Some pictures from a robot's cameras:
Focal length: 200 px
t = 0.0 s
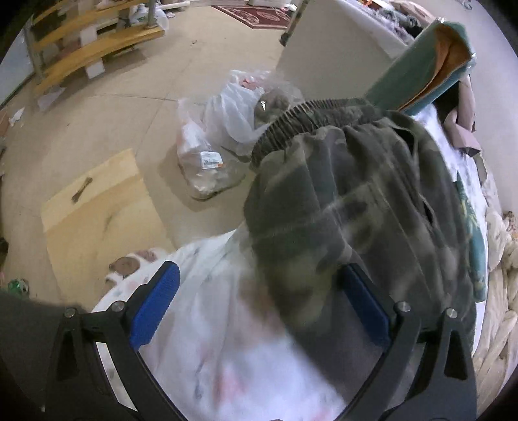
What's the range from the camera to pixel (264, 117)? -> It's roughly 56.0 cm from the lens.
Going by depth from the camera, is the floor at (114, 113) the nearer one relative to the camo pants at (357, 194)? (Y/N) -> N
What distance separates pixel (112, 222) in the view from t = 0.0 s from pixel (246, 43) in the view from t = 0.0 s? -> ~125.8 cm
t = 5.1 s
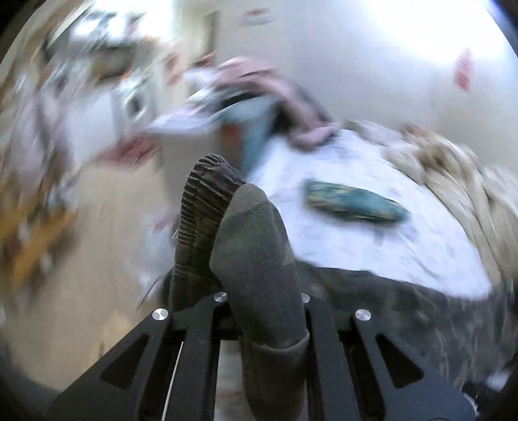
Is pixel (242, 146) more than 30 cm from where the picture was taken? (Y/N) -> Y
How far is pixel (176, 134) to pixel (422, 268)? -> Straight line: 89.3 cm.
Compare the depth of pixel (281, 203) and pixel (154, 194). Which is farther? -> Pixel (154, 194) sits farther back.
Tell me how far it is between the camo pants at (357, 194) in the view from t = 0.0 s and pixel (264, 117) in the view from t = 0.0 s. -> That's roughly 51.2 cm.
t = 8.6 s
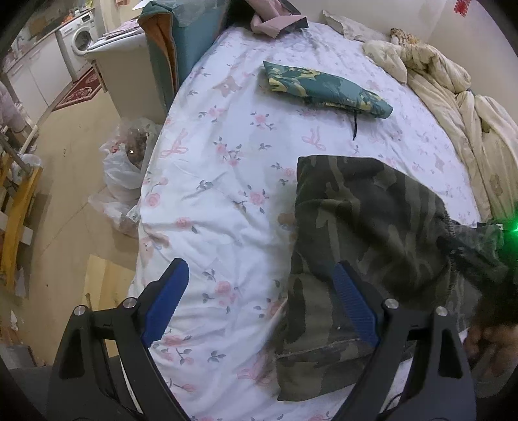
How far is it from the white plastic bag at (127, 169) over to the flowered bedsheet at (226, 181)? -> About 54.9 cm, straight-line.
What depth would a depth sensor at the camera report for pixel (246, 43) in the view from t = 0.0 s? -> Depth: 95.4 cm.
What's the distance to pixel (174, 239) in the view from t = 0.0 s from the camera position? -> The camera is 52.8 cm from pixel (174, 239) in the view from t = 0.0 s.
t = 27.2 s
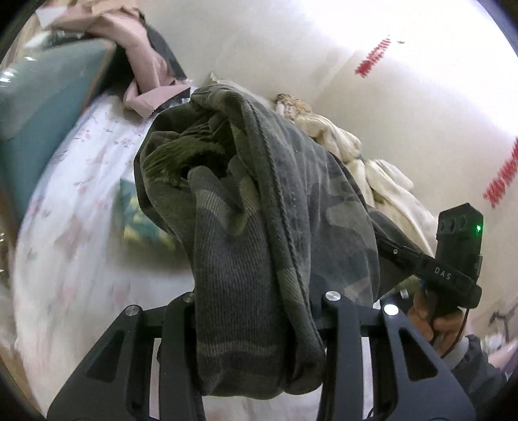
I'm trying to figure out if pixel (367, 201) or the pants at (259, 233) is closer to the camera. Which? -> Going with the pants at (259, 233).
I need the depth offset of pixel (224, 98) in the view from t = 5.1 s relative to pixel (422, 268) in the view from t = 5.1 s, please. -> I'd say 37.2 cm.
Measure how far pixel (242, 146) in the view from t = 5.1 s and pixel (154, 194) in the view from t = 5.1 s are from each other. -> Roughly 107.2 cm.
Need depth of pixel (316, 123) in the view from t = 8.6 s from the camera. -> 36.8 cm, roughly.
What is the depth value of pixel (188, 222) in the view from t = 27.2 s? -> Its depth is about 9.4 cm.
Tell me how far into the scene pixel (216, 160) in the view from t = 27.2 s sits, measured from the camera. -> Somewhere near 10.9 cm.
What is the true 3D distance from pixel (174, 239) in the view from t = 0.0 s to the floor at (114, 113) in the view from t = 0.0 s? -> I'd say 57.9 cm.
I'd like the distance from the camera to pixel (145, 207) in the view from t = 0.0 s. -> About 41.0 cm.
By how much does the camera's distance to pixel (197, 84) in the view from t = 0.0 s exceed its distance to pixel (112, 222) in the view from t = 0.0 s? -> Around 35.0 cm, I think.
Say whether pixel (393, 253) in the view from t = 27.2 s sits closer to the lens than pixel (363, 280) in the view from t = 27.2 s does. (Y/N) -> N
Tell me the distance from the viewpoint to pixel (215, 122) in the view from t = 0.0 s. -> About 56.9 cm from the camera.
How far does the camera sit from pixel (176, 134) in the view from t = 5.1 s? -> Somewhere near 66.7 cm.
